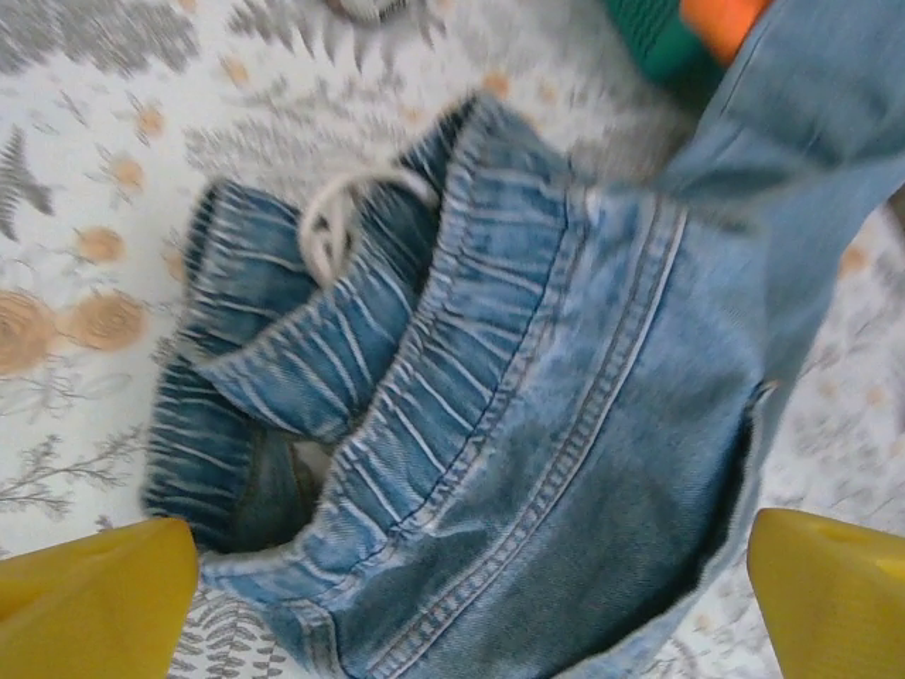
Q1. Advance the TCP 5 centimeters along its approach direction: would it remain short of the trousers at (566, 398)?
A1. yes

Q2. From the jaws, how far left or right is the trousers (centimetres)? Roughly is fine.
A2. 4 to the right

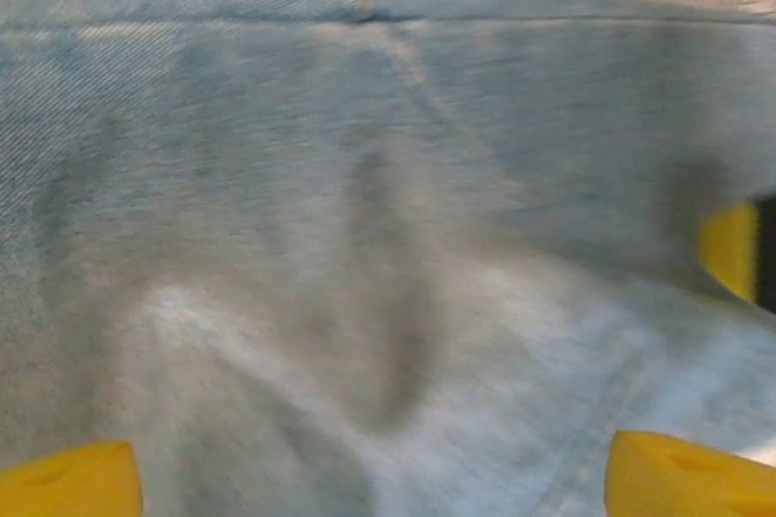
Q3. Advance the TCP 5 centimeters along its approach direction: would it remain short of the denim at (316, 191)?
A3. yes

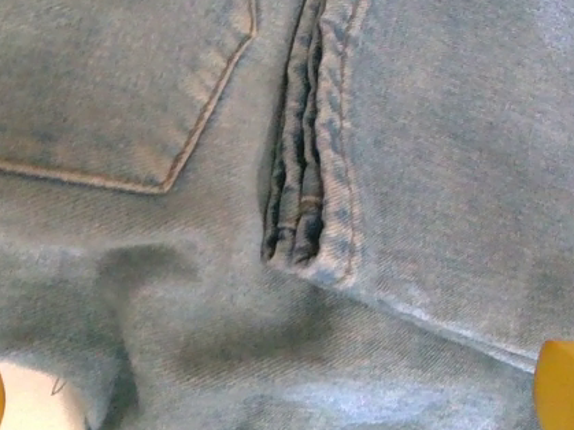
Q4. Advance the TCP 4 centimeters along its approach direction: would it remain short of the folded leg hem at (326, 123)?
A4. yes

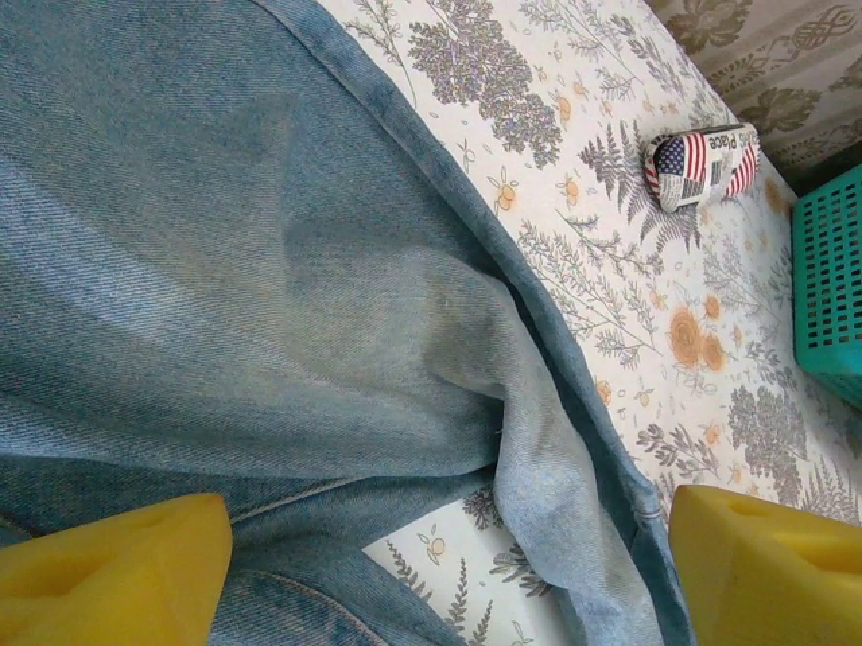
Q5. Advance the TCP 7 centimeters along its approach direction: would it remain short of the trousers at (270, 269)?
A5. yes

